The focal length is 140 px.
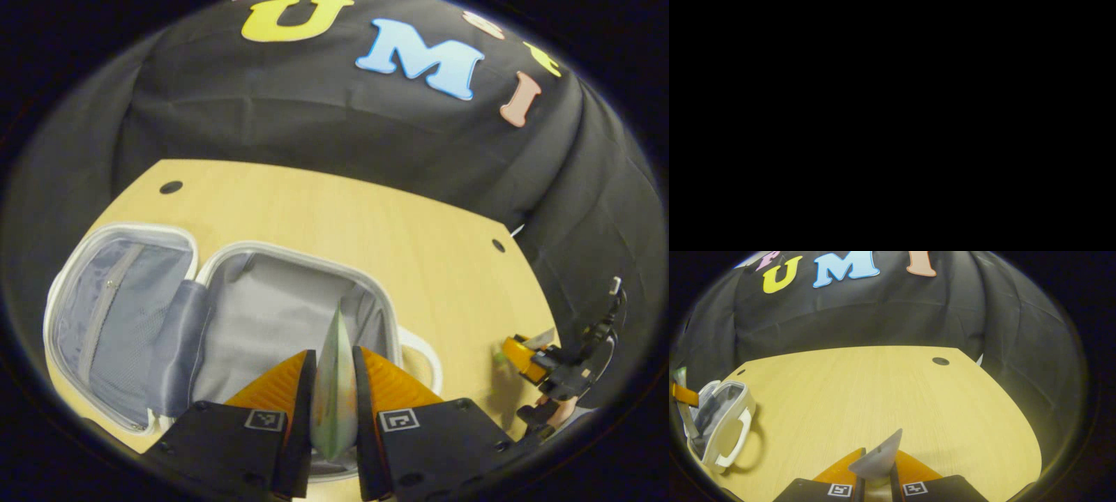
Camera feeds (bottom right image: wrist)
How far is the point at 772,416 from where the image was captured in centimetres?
20.5

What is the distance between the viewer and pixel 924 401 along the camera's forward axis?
0.27 m

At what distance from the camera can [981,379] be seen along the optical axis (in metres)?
0.36

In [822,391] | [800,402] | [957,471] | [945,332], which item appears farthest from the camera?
[945,332]

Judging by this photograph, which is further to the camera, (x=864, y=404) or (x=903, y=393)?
(x=903, y=393)

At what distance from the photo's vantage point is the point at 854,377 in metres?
0.35

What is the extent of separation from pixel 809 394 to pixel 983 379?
47.1 centimetres

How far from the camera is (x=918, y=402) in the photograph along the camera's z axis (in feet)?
0.88

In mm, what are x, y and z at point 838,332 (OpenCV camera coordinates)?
(-262, -269, 658)

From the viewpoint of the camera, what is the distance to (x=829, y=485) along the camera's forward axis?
57mm

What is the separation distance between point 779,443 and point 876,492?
0.19m

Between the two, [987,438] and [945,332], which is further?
[945,332]

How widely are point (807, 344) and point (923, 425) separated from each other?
75.9 cm

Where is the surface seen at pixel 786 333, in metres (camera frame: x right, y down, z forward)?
(-0.604, -0.328, 0.631)

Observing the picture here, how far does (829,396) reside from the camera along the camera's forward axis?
27.7 centimetres

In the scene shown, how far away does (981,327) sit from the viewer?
24.26 inches

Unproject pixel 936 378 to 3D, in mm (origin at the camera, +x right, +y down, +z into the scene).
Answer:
(114, 2, 350)

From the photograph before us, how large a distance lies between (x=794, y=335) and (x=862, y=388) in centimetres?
67.2

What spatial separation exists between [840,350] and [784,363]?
0.25 metres

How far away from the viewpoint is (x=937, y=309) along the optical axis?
601 mm

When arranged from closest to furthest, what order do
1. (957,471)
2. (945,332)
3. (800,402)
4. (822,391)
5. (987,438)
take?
(957,471), (987,438), (800,402), (822,391), (945,332)

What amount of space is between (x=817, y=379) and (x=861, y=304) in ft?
1.58

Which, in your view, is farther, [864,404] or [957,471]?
[864,404]
